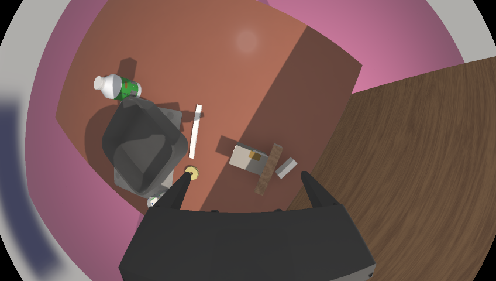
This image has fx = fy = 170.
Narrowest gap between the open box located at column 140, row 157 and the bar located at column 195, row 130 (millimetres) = 6
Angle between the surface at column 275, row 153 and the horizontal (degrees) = 10
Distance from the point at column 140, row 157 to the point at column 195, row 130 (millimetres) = 183
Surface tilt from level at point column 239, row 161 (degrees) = 0
